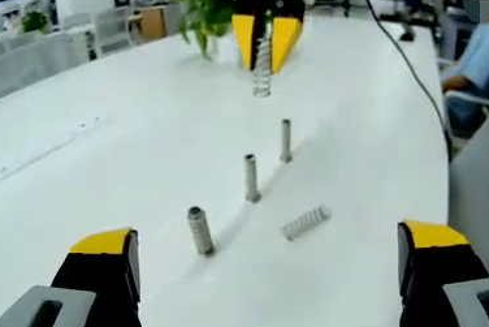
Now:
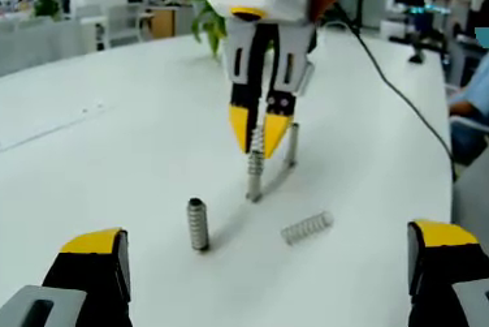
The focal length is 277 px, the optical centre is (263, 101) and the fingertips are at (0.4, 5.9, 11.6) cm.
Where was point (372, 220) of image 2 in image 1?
[368, 211]
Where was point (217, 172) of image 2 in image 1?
[216, 175]
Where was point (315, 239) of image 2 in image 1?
[314, 233]
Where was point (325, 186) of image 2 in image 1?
[322, 179]
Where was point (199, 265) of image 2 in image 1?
[204, 269]
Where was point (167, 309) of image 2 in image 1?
[178, 313]
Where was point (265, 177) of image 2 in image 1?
[263, 176]
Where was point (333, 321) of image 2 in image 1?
[334, 313]
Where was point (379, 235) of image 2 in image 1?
[375, 225]
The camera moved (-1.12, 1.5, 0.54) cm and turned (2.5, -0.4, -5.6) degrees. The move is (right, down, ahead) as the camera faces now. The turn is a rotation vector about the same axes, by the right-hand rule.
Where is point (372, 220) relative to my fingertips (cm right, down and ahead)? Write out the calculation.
In image 1: (368, 211)
Lens distortion: too large to triangulate
Depth ≈ 25.9 cm
Right of the camera ≈ 11.6 cm
Down from the camera ≈ 12.6 cm
Offset = (right, down, depth) − fingertips = (11.6, 12.6, 25.9) − (0.4, 5.9, 11.6) = (11.2, 6.7, 14.3) cm
If I closed now, would that point be between the fingertips? no
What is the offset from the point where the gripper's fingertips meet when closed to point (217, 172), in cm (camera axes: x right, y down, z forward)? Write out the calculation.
In image 1: (216, 175)
Lens distortion: small
Without the rotation = (216, 175) rotated by (-2.5, 0.4, 5.6) degrees = (210, 183)
Shift in y = 183 − 172 = 11 px
Pixels from centre = 183 − 101 = 82 px
Depth = (focal length × move down − pixels from centre × move ahead) / shift = (277 × 1.5 − 82 × 0.54) / 11 = (415.5 − 44.28) / 11 = 371.22 / 11 = 33.7 cm
Right of the camera ≈ -5.8 cm
Down from the camera ≈ 8.9 cm
Offset = (right, down, depth) − fingertips = (-5.8, 8.9, 33.7) − (0.4, 5.9, 11.6) = (-6.2, 3.0, 22.1) cm
If I closed now, would that point be between the fingertips? no
